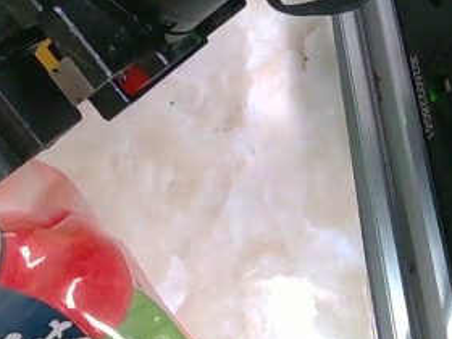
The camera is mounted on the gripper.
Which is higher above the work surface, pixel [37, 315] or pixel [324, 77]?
pixel [37, 315]
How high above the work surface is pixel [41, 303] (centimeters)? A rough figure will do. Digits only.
7
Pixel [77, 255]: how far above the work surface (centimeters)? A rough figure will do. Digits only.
7
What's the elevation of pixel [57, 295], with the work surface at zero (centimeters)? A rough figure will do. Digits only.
7
